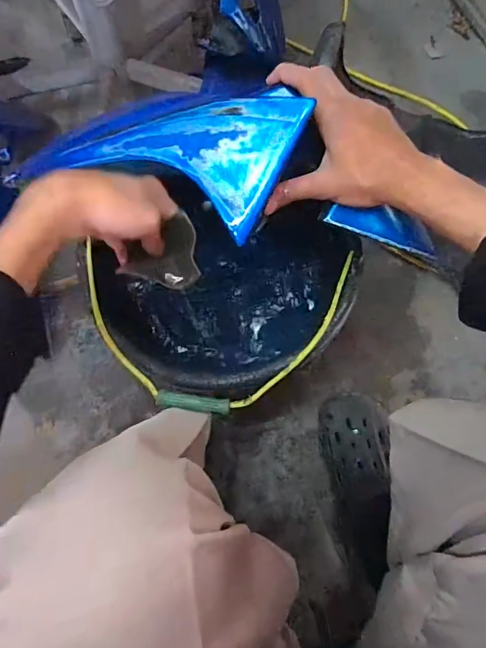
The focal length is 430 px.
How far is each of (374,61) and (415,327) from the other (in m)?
0.647

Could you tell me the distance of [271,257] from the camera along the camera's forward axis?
24.50 inches

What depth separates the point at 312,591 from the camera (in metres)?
0.635

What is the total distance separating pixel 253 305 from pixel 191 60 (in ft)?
1.893

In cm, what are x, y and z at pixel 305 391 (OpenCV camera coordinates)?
(10.2, 10.5, 71.7)

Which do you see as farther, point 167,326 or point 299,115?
point 167,326

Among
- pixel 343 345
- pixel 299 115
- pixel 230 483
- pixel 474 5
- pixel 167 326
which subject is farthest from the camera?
pixel 474 5

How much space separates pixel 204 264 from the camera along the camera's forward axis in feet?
2.025

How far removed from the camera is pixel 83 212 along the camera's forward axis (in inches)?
13.01

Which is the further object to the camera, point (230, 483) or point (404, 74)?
point (404, 74)

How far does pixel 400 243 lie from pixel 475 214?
9.2cm

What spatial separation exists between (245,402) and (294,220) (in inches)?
11.11

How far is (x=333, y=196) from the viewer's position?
0.379 m

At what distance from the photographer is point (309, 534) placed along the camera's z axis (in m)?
0.663

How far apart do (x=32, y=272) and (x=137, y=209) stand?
0.307 ft

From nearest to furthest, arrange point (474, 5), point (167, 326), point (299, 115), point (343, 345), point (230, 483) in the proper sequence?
point (299, 115) < point (167, 326) < point (230, 483) < point (343, 345) < point (474, 5)

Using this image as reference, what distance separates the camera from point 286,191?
386 millimetres

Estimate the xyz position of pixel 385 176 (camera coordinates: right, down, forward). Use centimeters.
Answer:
(11.9, -12.3, 34.5)

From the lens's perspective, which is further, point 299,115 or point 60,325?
point 60,325

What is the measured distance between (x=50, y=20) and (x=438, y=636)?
1.301 meters

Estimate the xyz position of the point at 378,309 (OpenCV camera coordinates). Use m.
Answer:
(0.230, -0.028, 0.731)

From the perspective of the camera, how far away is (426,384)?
28.23 inches

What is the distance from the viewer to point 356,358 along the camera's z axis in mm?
731
